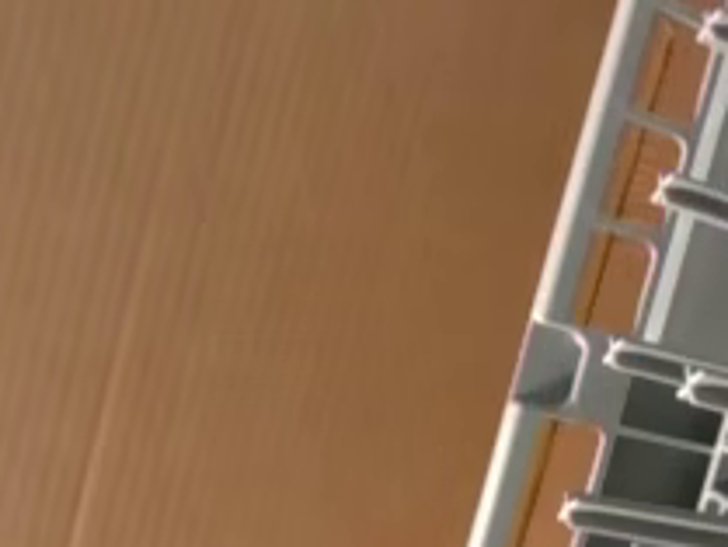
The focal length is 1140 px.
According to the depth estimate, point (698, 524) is 0.374 m from the camera.
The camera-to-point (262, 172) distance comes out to 0.575 m.
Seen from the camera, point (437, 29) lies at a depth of 0.582 m.
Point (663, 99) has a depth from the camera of 0.407 m.
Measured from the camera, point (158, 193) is 0.568 m away.
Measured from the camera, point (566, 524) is 0.413 m away.
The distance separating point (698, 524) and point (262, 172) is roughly 0.288 m.
